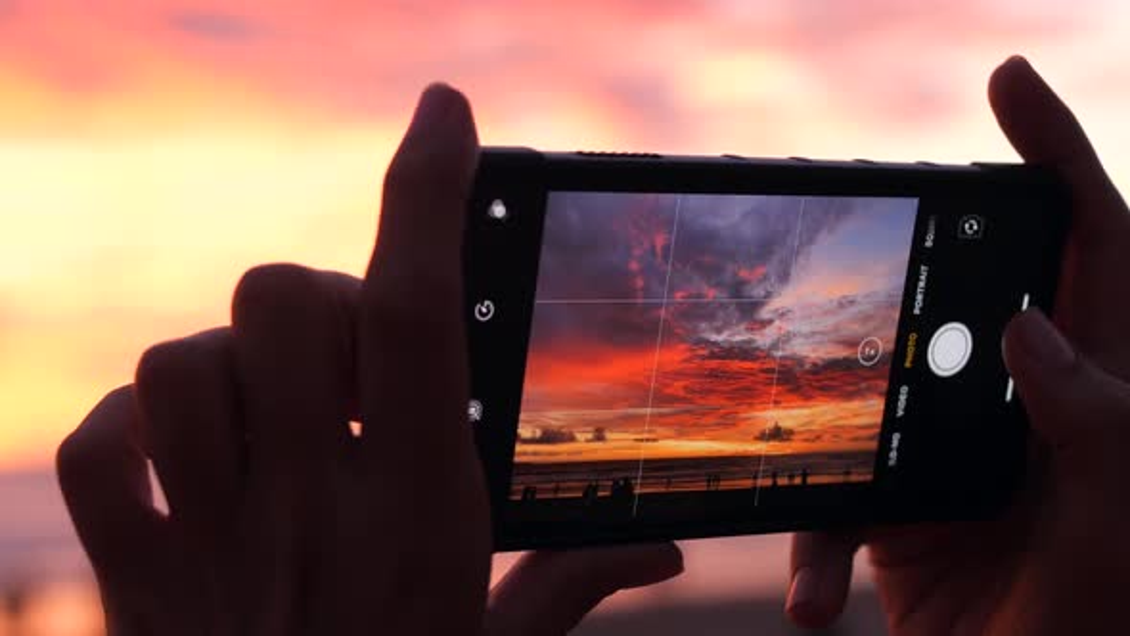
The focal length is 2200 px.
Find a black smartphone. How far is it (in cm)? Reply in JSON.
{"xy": [745, 338], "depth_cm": 56.7}
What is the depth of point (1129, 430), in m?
0.554
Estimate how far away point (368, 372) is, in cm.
46.6
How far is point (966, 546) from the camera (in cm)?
60.8
